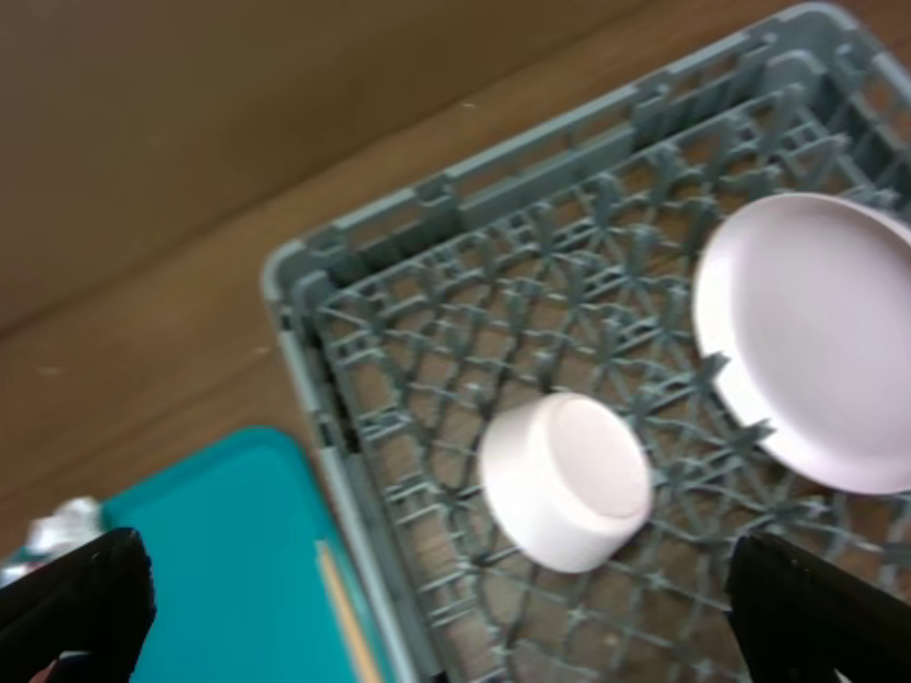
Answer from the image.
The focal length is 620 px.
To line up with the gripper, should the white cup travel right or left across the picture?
left
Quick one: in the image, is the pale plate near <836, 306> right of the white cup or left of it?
right
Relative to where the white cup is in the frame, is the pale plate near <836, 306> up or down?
up
